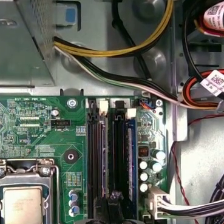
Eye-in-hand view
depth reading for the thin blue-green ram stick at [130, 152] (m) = 0.185
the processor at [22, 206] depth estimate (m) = 0.181
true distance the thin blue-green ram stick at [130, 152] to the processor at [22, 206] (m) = 0.094
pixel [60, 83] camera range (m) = 0.203
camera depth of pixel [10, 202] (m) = 0.179
